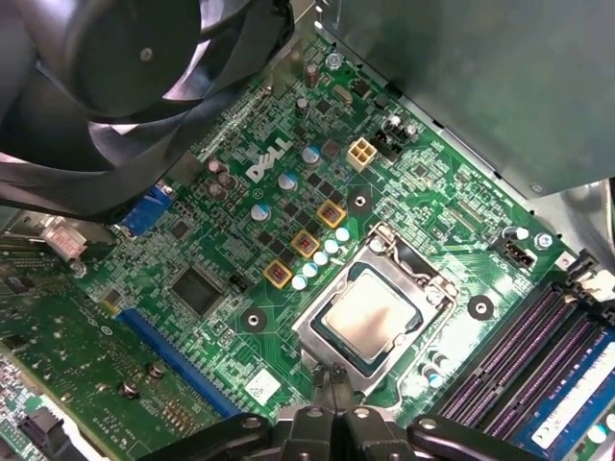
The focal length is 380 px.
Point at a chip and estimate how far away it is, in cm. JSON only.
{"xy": [197, 293], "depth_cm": 18.0}
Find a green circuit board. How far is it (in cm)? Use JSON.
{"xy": [447, 208], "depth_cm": 18.2}
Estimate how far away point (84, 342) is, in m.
0.135
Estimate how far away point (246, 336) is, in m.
0.179
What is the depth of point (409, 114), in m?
0.185
